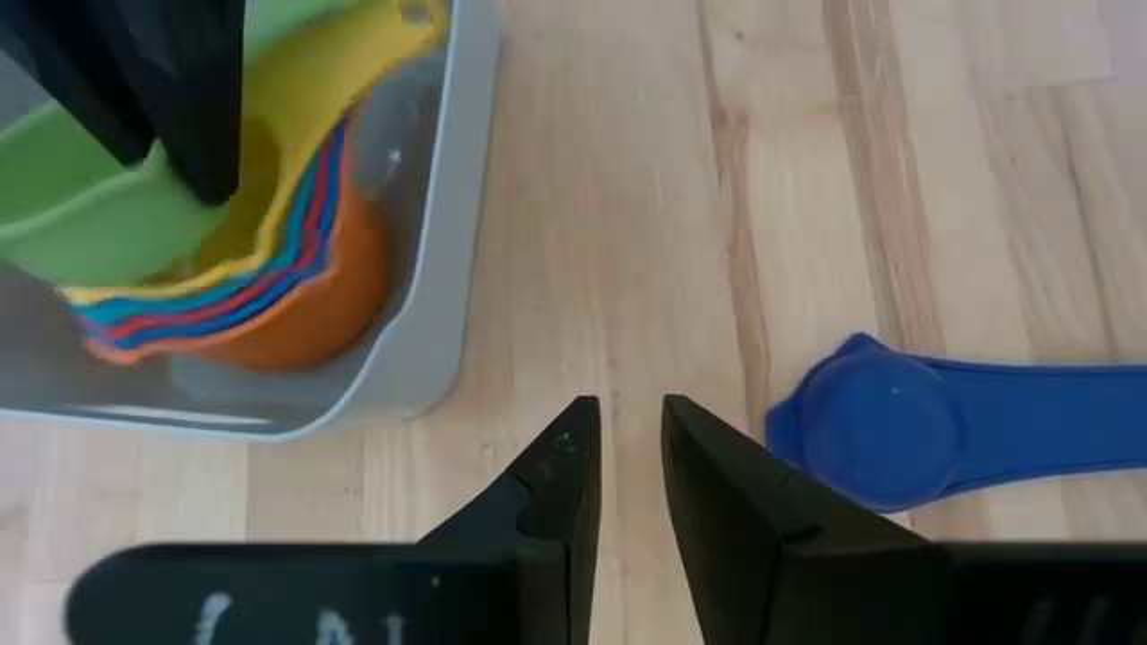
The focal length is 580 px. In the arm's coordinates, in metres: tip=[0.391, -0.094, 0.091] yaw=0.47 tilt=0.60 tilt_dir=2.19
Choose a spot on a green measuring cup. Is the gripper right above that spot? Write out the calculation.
Green measuring cup: at (90, 215)
Where the gripper would land: (637, 450)
Offset right in the image ≈ -0.116 m
Offset up in the image ≈ 0.046 m
Image right, in the arm's axes = (cos(yaw), sin(yaw)) = (cos(0.47), sin(0.47)) = (0.892, 0.453)
Image up, in the arm's axes = (-sin(yaw), cos(yaw)) = (-0.453, 0.892)
Move = offset right * image right + offset up * image up = -0.116 * (0.892, 0.453) + 0.046 * (-0.453, 0.892) = (-0.124, -0.012) m
Goal = tip + move = (0.391, -0.094) + (-0.124, -0.012) = (0.267, -0.106) m
Length of the move = sqrt((-0.124)^2 + (-0.012)^2) = 0.125 m
Lined up (within 0.02 m)? 0.125 >= 0.02, so no
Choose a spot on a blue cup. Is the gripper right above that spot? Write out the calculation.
Blue cup: at (879, 432)
Where the gripper would land: (637, 450)
Offset right in the image ≈ 0.071 m
Offset up in the image ≈ 0.003 m
Image right, in the arm's axes = (cos(yaw), sin(yaw)) = (cos(0.47), sin(0.47)) = (0.892, 0.453)
Image up, in the arm's axes = (-sin(yaw), cos(yaw)) = (-0.453, 0.892)
Move = offset right * image right + offset up * image up = 0.071 * (0.892, 0.453) + 0.003 * (-0.453, 0.892) = (0.062, 0.035) m
Goal = tip + move = (0.391, -0.094) + (0.062, 0.035) = (0.453, -0.059) m
Length of the move = sqrt(0.062^2 + 0.035^2) = 0.071 m
Lined up (within 0.02 m)? 0.071 >= 0.02, so no
